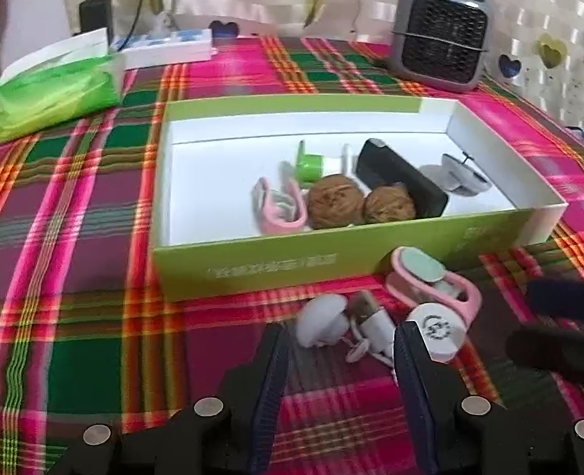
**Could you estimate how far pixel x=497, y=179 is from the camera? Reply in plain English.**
The camera is separated from pixel x=497, y=179 by 26.5 centimetres.

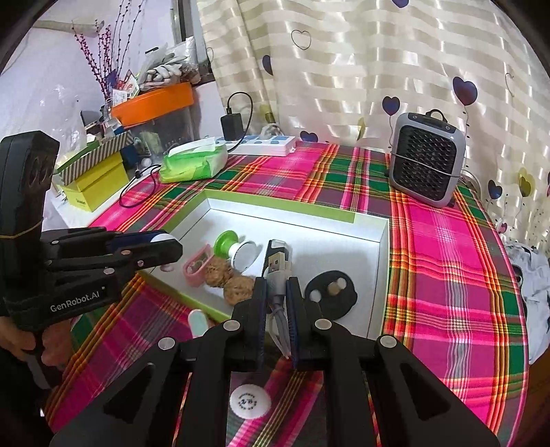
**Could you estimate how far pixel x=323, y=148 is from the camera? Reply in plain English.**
The camera is separated from pixel x=323, y=148 by 47.2 centimetres.

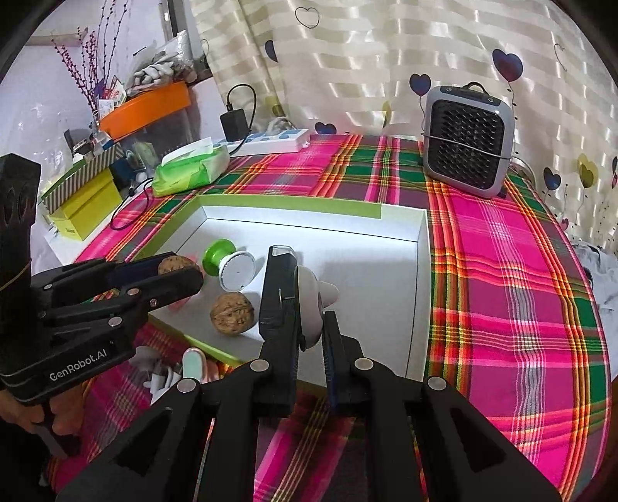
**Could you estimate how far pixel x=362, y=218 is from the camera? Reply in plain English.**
The camera is separated from pixel x=362, y=218 by 20.2 centimetres.

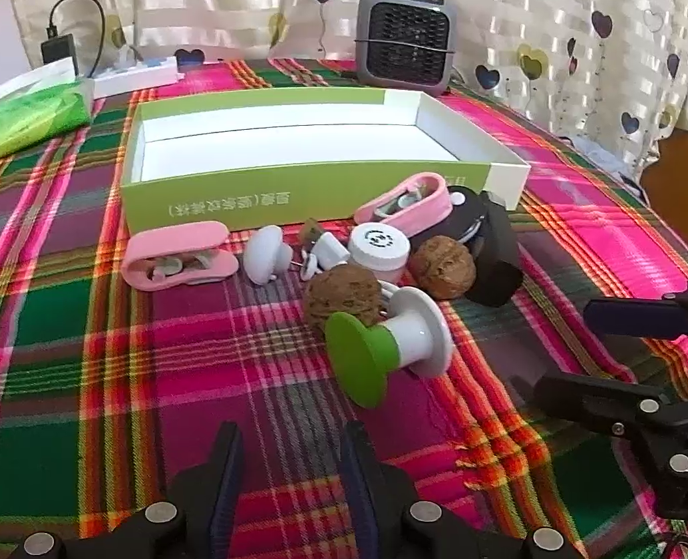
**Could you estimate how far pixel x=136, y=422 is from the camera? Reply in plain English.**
The camera is separated from pixel x=136, y=422 by 12.1 centimetres.

